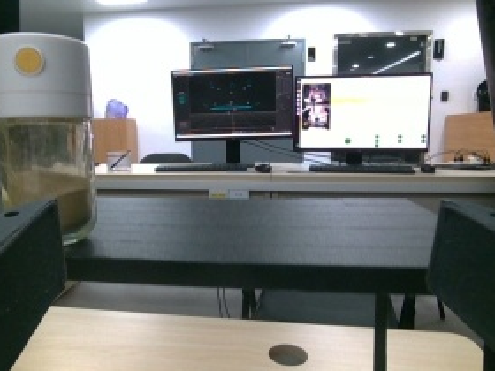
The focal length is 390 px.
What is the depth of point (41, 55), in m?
0.218
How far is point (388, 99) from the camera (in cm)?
170.9
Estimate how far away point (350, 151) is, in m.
1.780
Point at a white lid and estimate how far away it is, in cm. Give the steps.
Position in the image: (39, 60)
Edge pixels: (41, 34), (41, 115)
Size in the image = 115 - 34 = 81 px
Physical size ~ 4.6 cm
Depth = focal length * physical size / size in the image = 390 * 4.6 / 81 = 22.1 cm
